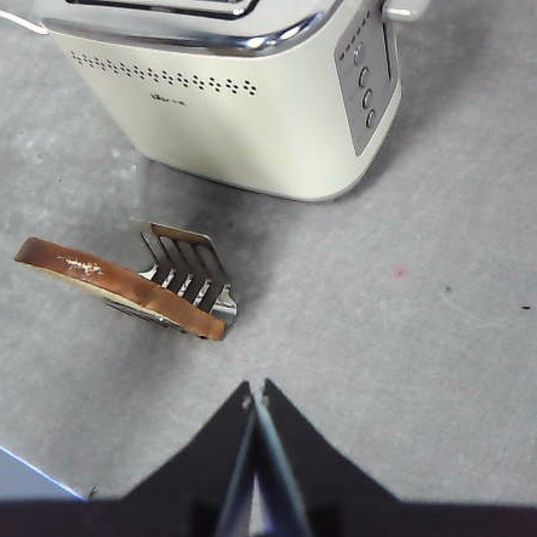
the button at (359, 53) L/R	right
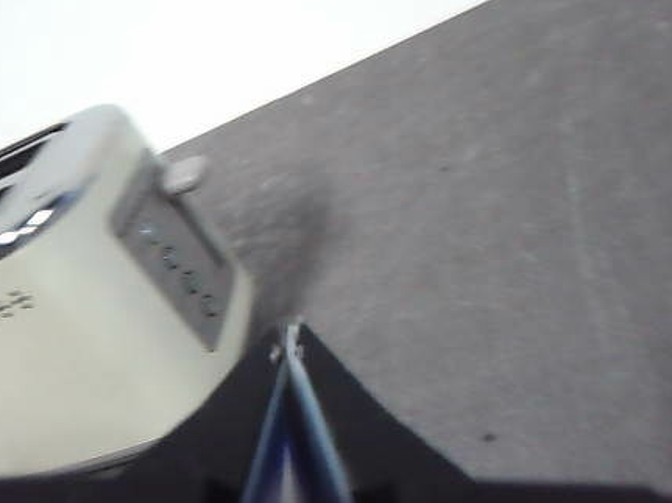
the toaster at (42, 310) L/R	left
